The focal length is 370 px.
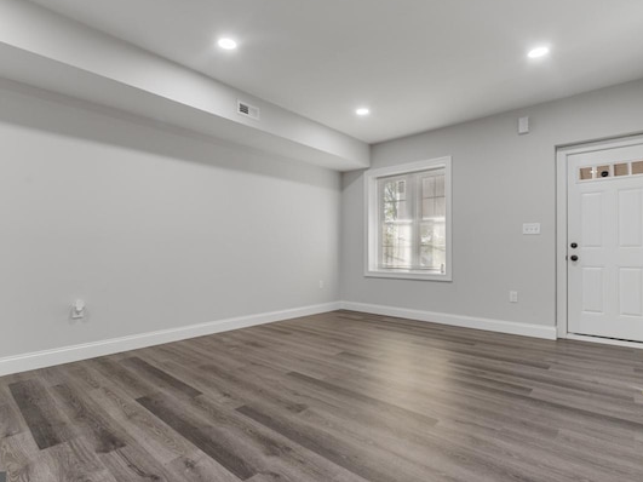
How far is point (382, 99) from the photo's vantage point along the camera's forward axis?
4.12m

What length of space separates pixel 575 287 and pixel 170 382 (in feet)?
13.7

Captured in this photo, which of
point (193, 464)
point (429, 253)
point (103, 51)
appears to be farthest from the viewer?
point (429, 253)

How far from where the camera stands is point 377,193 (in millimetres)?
5944

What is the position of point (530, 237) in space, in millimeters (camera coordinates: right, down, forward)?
(2413, -36, 4322)

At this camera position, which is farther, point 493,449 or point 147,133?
point 147,133

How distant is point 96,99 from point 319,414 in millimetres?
3254

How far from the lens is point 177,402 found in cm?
229

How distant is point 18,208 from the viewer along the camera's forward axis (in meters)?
2.88

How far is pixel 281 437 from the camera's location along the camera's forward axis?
1871mm

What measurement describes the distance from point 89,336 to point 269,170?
287cm

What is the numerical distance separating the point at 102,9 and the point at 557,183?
15.1 feet

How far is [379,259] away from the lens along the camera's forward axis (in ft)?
19.4

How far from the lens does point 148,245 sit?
3703 mm

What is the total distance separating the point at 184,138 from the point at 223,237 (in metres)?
1.21

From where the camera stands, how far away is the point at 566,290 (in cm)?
414

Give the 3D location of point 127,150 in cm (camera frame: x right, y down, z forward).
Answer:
(-191, -89, 357)

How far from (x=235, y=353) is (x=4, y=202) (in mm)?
2248

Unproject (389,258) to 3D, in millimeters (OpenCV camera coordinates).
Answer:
(1059, 274, 5811)

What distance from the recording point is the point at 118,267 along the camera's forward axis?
348 centimetres

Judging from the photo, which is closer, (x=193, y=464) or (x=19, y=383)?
(x=193, y=464)

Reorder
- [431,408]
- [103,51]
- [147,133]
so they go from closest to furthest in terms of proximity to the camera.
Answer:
[431,408], [103,51], [147,133]

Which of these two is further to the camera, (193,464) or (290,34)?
(290,34)
